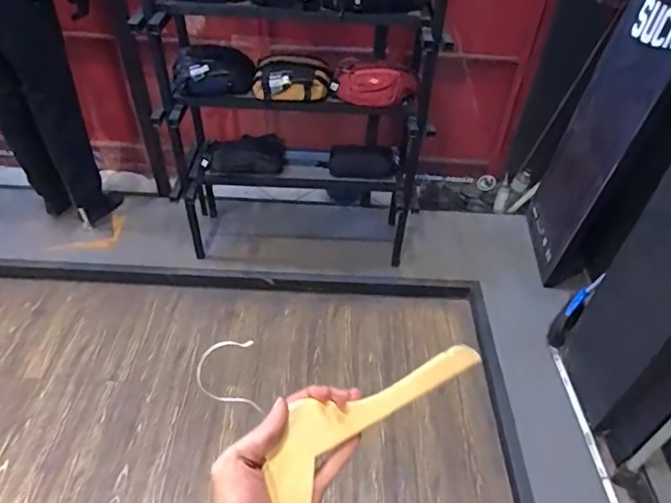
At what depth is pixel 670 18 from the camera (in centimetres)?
143.5

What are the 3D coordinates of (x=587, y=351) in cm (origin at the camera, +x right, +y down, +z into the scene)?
(82.3, 32.8, 158.3)

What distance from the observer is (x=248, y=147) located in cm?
185.9

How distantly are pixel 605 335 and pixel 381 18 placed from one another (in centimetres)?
118.0

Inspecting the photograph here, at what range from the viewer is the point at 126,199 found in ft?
7.40

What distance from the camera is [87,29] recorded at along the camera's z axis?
1849mm

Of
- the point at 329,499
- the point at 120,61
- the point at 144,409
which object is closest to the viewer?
the point at 329,499

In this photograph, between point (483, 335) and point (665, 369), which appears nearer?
point (665, 369)

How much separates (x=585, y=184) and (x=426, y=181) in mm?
732

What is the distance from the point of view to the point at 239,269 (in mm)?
2149

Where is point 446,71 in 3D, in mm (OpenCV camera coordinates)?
(584, -944, 2566)

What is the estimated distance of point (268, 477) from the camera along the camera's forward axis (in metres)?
0.37

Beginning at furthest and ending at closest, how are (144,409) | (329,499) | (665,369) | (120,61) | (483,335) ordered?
(120,61), (483,335), (144,409), (329,499), (665,369)

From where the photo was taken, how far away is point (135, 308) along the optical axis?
6.495ft

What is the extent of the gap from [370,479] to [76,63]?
74.56 inches

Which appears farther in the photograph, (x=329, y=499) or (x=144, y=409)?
(x=144, y=409)

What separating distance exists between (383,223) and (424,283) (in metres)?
0.32

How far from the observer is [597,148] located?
1724 mm

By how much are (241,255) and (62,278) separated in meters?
0.72

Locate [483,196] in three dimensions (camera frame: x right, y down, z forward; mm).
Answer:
(715, -267, 2351)

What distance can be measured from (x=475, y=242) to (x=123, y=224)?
1545 mm

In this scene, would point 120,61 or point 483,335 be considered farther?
point 120,61

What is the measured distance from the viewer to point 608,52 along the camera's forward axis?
1.71 meters
